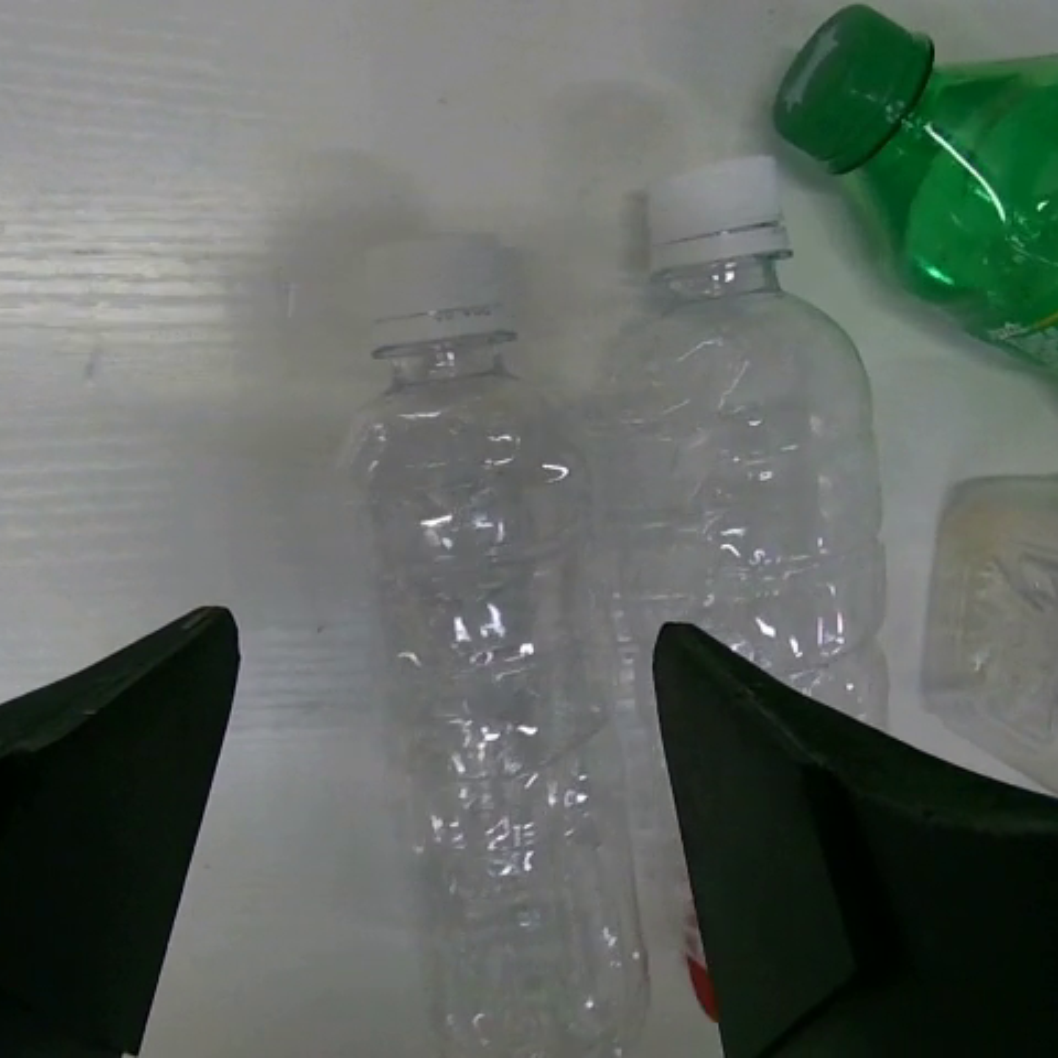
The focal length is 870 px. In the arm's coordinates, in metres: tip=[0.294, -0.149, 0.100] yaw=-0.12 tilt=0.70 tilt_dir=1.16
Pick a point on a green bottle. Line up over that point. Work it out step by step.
Green bottle: pixel (1017, 181)
Where the gripper would land: (380, 534)
Gap right in the image: about 0.138 m
Gap up in the image: about 0.085 m
Image right, in the arm's axes = (cos(yaw), sin(yaw)) = (cos(-0.12), sin(-0.12)) = (0.993, -0.120)
Image up, in the arm's axes = (-sin(yaw), cos(yaw)) = (0.120, 0.993)
Move = gap right * image right + gap up * image up = 0.138 * (0.993, -0.120) + 0.085 * (0.120, 0.993) = (0.147, 0.068) m
Target = tip + move = (0.294, -0.149) + (0.147, 0.068) = (0.441, -0.081) m
Distance to move = sqrt(0.147^2 + 0.068^2) = 0.162 m
Lined up before moving (within 0.02 m)? 0.162 >= 0.02, so no
